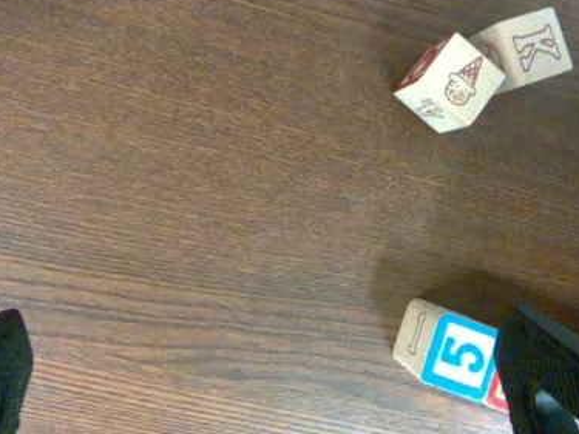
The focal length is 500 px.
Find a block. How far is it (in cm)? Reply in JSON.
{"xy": [453, 81], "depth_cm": 21.6}
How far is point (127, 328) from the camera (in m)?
0.219
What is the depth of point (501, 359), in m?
0.094
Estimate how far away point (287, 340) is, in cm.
22.9
